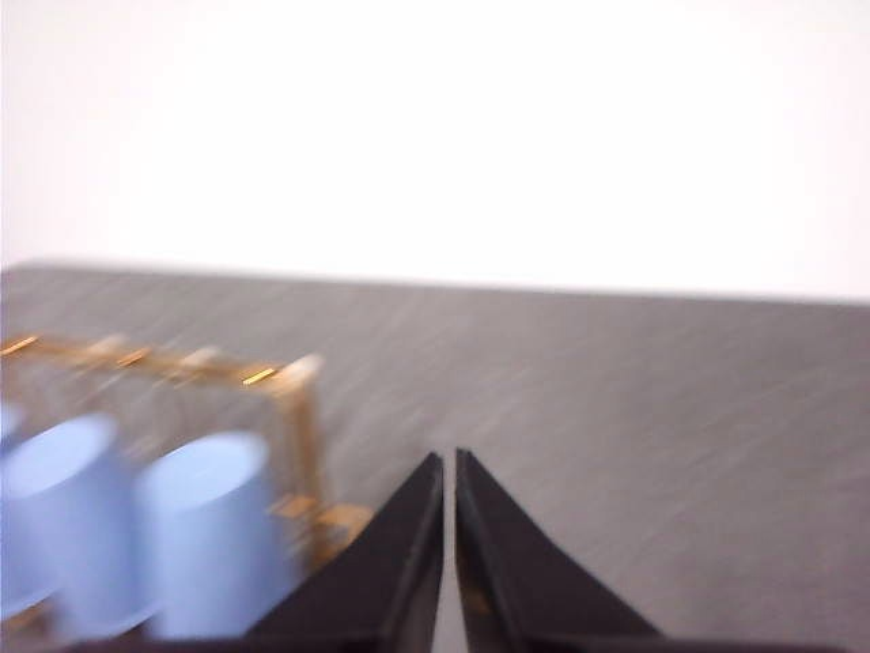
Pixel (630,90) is 1.1 inches above the table.
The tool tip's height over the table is 11.7 inches.
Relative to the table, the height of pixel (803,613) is 1.3 inches.
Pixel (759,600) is 1.3 inches above the table.
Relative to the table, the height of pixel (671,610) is 1.5 inches.
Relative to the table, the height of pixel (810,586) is 1.1 inches.
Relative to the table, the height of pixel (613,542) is 1.1 inches.
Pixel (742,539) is 0.9 inches above the table.
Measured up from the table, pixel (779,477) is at 0.0 inches.
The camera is 16.2 inches above the table.
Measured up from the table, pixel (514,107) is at 0.8 inches.
